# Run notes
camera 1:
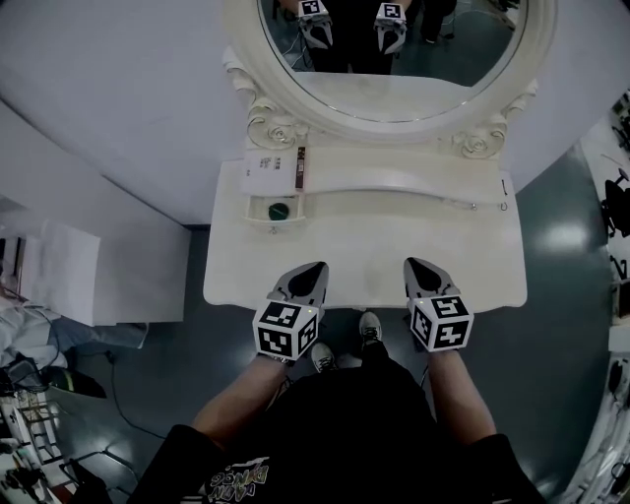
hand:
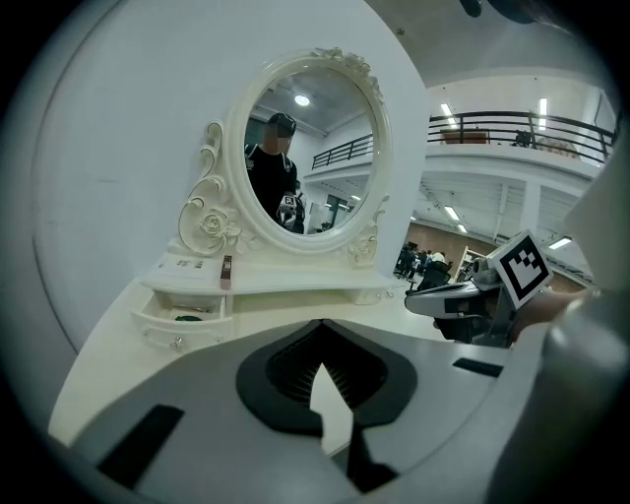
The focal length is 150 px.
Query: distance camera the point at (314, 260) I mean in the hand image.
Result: About 0.484 metres from the camera.
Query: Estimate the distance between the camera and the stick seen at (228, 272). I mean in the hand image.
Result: Depth: 0.272 metres.
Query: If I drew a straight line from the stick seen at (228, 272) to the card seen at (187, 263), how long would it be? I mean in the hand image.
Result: About 0.111 metres, straight-line.
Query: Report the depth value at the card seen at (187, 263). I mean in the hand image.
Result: It's roughly 0.272 metres from the lens.
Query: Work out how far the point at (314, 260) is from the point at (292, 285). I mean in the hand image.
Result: ~0.157 metres
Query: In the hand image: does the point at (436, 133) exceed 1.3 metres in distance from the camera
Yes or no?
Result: Yes
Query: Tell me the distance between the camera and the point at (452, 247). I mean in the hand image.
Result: About 3.620 metres.
